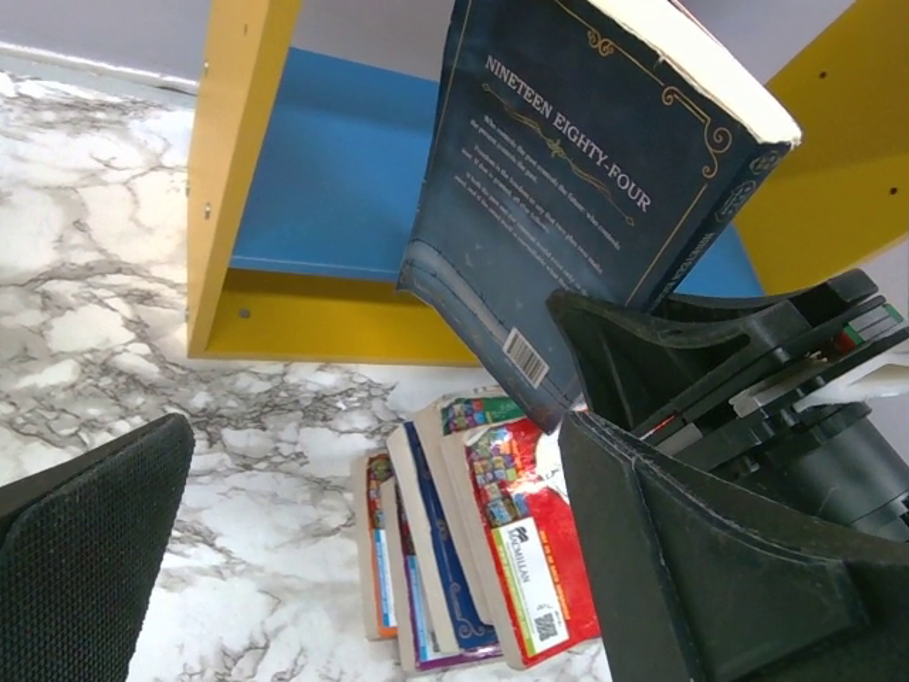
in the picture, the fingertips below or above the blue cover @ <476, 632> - Above.
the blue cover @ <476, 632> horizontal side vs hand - Right.
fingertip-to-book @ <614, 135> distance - 15.4 cm.
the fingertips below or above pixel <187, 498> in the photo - Above.
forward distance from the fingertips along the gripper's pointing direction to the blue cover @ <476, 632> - 2.4 cm.
